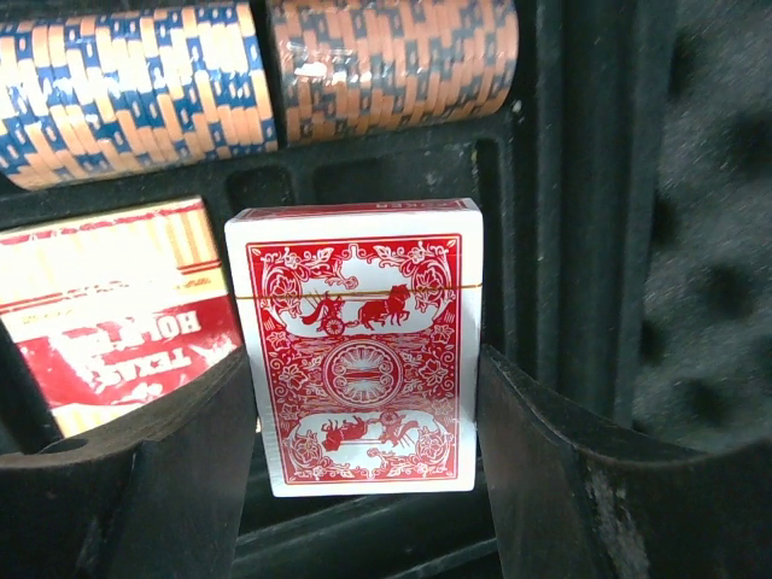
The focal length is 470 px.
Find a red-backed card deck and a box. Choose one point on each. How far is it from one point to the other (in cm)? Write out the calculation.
Red-backed card deck: pixel (357, 296), depth ≈ 12.3 cm
Box: pixel (116, 304), depth ≈ 14.7 cm
Offset in the image plane ≈ 7.7 cm
Depth offset = 14.7 − 12.3 = 2.4 cm
Total distance = √(offset in the image plane² + depth offset²) = √(7.7² + 2.4²) = 8.1 cm
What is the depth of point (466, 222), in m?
0.117
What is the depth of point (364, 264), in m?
0.120
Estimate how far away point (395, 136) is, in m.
0.156
